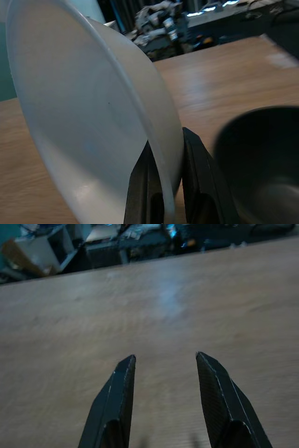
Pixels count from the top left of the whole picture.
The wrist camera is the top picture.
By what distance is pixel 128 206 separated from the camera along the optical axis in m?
0.060

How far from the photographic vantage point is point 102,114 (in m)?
0.154

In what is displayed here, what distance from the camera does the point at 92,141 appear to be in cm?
16.1

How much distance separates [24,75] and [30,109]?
0.098 feet

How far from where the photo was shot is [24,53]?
122 mm

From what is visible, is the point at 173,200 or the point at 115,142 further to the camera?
the point at 115,142

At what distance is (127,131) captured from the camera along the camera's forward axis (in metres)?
0.147

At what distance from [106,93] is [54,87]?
0.041 metres

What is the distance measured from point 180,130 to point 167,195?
1.08 inches

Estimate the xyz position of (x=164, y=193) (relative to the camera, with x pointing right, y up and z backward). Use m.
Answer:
(0.005, -0.029, -0.065)

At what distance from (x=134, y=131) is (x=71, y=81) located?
60mm

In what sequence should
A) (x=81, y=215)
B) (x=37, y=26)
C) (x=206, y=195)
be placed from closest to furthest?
(x=206, y=195) < (x=37, y=26) < (x=81, y=215)

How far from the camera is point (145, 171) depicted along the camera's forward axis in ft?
0.230

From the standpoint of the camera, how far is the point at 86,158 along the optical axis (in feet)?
0.527

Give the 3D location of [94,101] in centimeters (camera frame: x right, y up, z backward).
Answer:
(-4.4, 0.7, -15.1)

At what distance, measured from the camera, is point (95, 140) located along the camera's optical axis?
6.32 inches

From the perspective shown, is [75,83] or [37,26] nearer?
[37,26]

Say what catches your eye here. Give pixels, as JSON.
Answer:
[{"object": "bowl", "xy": [261, 159]}]
